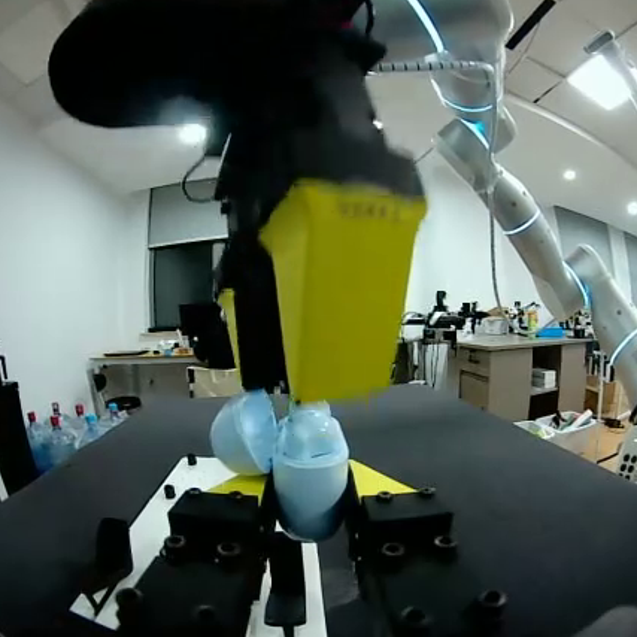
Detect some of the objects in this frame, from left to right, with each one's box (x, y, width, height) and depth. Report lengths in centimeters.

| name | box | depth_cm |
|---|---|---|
| clear plastic bottle | [46, 415, 29, 52] | 123.7 |
| clear plastic bottle | [66, 403, 21, 36] | 139.4 |
| clear plastic bottle | [76, 415, 27, 34] | 135.4 |
| clear plastic bottle | [100, 403, 27, 30] | 157.7 |

